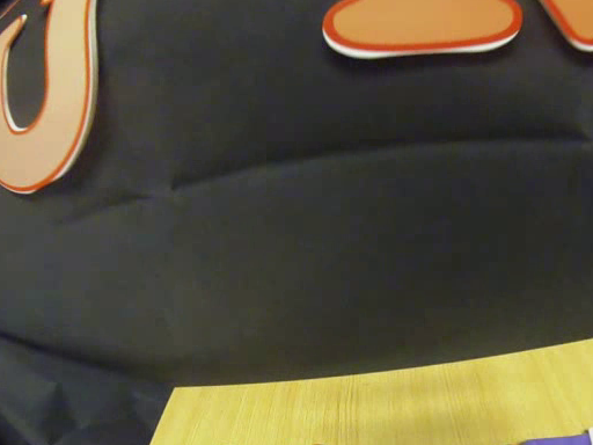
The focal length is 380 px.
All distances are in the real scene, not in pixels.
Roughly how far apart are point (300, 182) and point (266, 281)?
0.389 feet

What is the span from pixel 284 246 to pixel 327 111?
0.135 m

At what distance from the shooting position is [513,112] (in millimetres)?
226

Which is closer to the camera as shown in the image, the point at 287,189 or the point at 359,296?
the point at 287,189

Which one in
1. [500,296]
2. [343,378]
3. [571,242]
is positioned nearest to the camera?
[571,242]

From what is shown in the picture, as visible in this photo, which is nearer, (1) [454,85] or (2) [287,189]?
(1) [454,85]

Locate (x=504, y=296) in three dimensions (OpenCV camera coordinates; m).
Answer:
(0.202, 0.077, 0.313)

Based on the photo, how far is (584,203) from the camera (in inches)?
9.63

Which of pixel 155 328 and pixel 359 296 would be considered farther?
pixel 155 328

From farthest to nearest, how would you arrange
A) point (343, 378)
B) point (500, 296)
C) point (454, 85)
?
point (343, 378)
point (500, 296)
point (454, 85)

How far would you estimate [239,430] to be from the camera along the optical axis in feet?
1.246

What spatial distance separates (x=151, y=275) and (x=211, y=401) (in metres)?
0.221

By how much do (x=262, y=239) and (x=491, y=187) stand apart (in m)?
0.197

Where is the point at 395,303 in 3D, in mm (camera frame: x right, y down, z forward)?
(96, 89, 342)

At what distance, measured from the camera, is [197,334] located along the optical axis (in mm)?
411

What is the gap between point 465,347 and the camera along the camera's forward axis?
0.359 m

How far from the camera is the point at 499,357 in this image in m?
0.351

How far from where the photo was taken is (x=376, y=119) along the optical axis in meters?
0.253

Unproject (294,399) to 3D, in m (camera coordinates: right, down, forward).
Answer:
(-0.013, 0.236, 0.401)

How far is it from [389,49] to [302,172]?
12.1 cm

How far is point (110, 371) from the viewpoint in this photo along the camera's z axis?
494 millimetres

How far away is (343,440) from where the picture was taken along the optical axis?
319mm

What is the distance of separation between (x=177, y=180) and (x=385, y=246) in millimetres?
190
